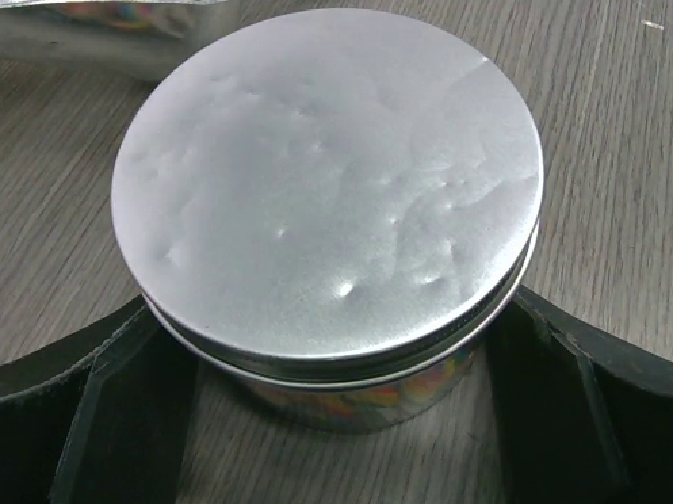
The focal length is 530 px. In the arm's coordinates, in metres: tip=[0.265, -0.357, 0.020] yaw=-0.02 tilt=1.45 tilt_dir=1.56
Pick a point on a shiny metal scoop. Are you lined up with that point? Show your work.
Shiny metal scoop: at (62, 2)
Going straight down, the gripper lands at: (348, 287)
Gap right in the image: about -0.073 m
Gap up in the image: about 0.064 m
Image right, in the arm's axes = (cos(yaw), sin(yaw)) = (cos(-0.02), sin(-0.02)) = (1.000, -0.020)
Image up, in the arm's axes = (-sin(yaw), cos(yaw)) = (0.020, 1.000)
Move = gap right * image right + gap up * image up = -0.073 * (1.000, -0.020) + 0.064 * (0.020, 1.000) = (-0.072, 0.065) m
Goal = tip + move = (0.265, -0.357) + (-0.072, 0.065) = (0.193, -0.292) m
Length of the move = sqrt((-0.072)^2 + 0.065^2) = 0.097 m
Lined up (within 0.02 m)? 0.097 >= 0.02, so no
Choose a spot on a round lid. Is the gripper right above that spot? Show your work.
Round lid: at (327, 184)
Going straight down, the gripper lands at: (348, 287)
Gap right in the image: about 0.001 m
Gap up in the image: about -0.008 m, after correcting for the viewing angle (in raw pixels, the point is above the landing spot)
Image right, in the arm's axes = (cos(yaw), sin(yaw)) = (cos(-0.02), sin(-0.02)) = (1.000, -0.020)
Image up, in the arm's axes = (-sin(yaw), cos(yaw)) = (0.020, 1.000)
Move = gap right * image right + gap up * image up = 0.001 * (1.000, -0.020) + (-0.008) * (0.020, 1.000) = (0.001, -0.008) m
Goal = tip + move = (0.265, -0.357) + (0.001, -0.008) = (0.266, -0.365) m
Length of the move = sqrt(0.001^2 + (-0.008)^2) = 0.008 m
Lined up (within 0.02 m)? 0.008 < 0.02, so yes
